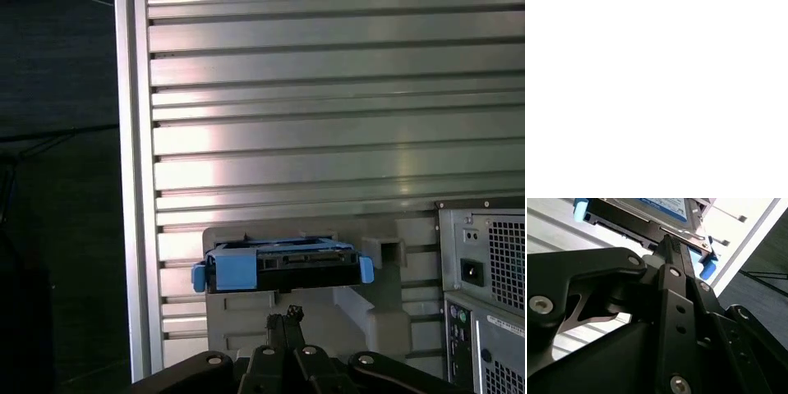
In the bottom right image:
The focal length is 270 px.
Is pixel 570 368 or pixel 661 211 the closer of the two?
pixel 570 368

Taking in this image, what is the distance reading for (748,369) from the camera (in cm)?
8.1

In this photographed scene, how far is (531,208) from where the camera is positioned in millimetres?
350

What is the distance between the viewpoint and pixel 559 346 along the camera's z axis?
19.80 inches

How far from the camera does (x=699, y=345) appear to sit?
0.09 m

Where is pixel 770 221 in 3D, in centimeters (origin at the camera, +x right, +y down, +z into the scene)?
(14.9, -9.8, 35.3)

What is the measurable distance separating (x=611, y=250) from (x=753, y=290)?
1399 millimetres

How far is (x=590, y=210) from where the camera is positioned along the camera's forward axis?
0.19m

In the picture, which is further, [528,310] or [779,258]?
[779,258]

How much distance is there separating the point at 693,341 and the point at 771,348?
37mm

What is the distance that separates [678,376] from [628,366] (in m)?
0.01

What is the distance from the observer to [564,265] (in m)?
0.09

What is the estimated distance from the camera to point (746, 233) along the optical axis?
1.196 ft

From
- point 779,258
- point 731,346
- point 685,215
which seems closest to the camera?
point 731,346

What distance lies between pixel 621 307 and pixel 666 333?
0.04 m

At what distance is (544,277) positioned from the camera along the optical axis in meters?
0.08

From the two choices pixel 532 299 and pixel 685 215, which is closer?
pixel 532 299

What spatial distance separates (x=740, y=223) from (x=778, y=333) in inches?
54.82

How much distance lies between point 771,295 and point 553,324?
1497 mm

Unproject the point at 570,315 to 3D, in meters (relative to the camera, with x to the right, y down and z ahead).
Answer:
(-0.030, 0.007, 0.095)

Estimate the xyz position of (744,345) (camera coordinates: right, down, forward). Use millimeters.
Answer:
(28, 16, 90)

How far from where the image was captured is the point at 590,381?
6.5 cm

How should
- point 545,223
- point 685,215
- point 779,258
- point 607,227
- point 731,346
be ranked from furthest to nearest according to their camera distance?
point 779,258 > point 545,223 > point 685,215 > point 607,227 > point 731,346
